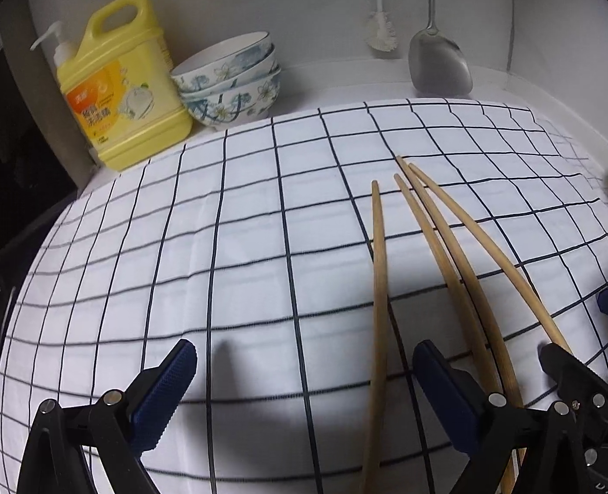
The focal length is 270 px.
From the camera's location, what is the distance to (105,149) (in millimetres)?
249

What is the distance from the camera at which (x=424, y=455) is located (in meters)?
0.078

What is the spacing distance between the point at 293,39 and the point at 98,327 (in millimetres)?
380

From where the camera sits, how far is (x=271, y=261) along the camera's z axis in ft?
0.499

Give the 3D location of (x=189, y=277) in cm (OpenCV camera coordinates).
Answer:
(-7.1, 1.8, 15.4)

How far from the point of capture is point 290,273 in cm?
14.6

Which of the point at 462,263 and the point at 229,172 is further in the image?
the point at 229,172

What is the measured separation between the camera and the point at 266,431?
95 millimetres

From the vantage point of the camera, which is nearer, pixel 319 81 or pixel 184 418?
pixel 184 418

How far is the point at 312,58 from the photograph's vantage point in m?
0.300

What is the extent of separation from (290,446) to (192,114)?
0.306 m

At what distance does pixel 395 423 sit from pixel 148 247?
195 mm

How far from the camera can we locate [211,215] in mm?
186

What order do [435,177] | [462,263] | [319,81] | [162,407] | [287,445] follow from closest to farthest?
[162,407] < [287,445] < [462,263] < [435,177] < [319,81]

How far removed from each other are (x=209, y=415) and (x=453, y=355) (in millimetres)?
118

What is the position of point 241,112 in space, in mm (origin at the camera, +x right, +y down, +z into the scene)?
(-63, -138, 243)

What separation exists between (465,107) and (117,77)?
377mm

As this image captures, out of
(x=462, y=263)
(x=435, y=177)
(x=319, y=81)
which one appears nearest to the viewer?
(x=462, y=263)

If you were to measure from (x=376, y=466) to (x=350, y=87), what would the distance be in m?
0.399

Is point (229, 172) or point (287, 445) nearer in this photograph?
point (287, 445)

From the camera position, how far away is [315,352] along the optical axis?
116mm

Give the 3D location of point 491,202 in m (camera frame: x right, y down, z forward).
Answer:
(0.135, -0.035, 0.157)

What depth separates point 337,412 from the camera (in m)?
0.097
